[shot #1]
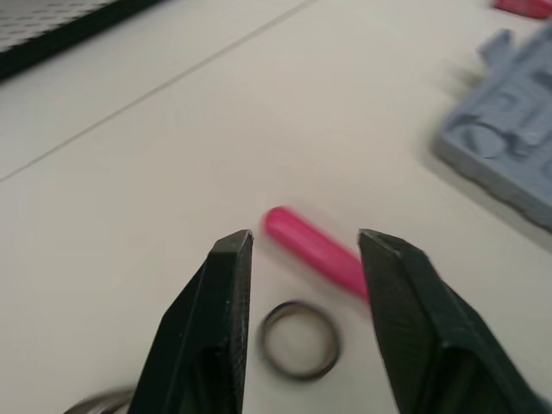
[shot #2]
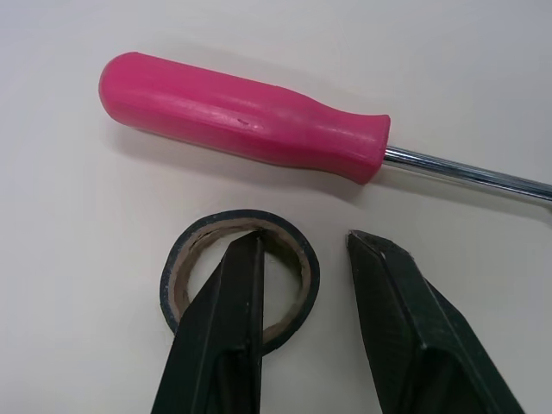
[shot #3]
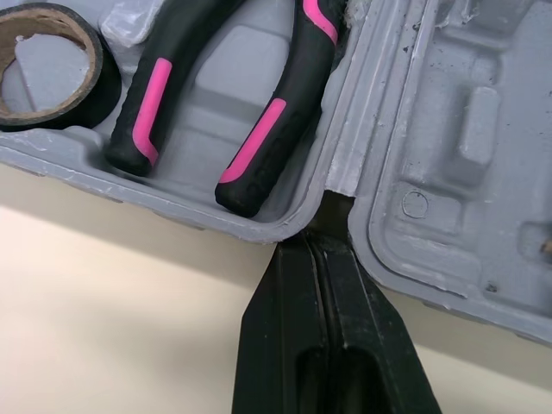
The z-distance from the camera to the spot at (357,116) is 8.2 cm.
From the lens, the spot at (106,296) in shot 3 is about 9.5 cm away.
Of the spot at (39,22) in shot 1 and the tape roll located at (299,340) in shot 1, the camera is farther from the spot at (39,22) in shot 1.
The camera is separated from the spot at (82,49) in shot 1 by 30.7 cm.
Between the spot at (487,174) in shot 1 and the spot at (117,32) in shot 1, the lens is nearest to the spot at (487,174) in shot 1.
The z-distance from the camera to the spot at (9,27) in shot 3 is 9.4 cm.
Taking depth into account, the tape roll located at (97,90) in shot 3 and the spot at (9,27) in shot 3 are 3.3 cm apart.
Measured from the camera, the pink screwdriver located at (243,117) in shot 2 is 9.2 cm away.
